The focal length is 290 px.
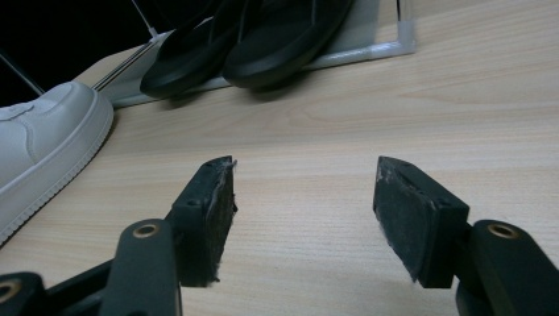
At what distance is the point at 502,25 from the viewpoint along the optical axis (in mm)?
212

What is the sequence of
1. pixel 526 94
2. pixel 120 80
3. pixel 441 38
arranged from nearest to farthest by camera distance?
pixel 526 94, pixel 441 38, pixel 120 80

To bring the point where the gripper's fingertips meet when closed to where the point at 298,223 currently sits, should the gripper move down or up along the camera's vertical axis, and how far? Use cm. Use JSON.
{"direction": "down", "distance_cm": 2.8}

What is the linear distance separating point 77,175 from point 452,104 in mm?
328

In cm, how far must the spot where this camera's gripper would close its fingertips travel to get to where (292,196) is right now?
5.6

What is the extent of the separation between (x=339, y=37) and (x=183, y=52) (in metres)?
0.174

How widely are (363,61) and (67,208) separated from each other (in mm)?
283

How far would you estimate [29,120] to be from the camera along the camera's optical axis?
265mm

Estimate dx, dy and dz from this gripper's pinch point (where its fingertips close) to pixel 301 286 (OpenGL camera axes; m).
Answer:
(0.001, -0.051, -0.014)

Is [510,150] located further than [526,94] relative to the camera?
No

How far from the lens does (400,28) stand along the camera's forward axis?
21.9 centimetres

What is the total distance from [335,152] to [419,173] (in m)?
0.096

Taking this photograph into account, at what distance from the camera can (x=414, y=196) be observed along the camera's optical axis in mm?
75

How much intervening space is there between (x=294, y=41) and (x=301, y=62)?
0.017m

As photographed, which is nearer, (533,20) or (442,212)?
(442,212)

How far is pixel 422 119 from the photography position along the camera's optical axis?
0.173m

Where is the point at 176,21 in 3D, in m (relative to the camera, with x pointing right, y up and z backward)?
(-0.578, 0.765, -1.601)

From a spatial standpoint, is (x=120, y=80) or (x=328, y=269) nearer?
(x=328, y=269)

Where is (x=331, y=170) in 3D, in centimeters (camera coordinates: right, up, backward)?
(3.1, -0.8, -17.0)

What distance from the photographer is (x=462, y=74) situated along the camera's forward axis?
0.623 feet

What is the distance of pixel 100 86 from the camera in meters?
0.482

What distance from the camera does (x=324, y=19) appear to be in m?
0.255

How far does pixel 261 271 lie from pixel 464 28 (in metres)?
0.242

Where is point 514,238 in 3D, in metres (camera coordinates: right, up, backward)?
(0.051, -0.018, -0.062)

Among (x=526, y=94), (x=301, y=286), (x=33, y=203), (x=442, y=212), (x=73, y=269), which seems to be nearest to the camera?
(x=442, y=212)

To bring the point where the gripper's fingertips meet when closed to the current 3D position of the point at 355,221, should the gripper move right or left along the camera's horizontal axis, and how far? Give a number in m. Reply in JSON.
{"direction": "right", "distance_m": 0.028}

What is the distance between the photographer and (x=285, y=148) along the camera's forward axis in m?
0.199
